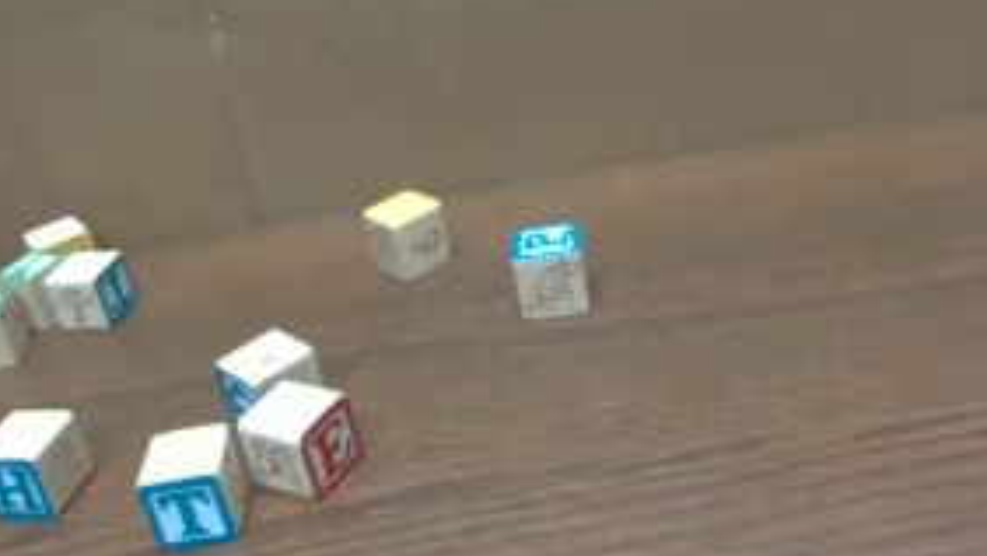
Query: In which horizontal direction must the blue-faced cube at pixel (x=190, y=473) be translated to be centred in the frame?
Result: right
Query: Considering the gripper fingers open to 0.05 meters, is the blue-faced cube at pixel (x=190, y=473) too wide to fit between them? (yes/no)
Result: No
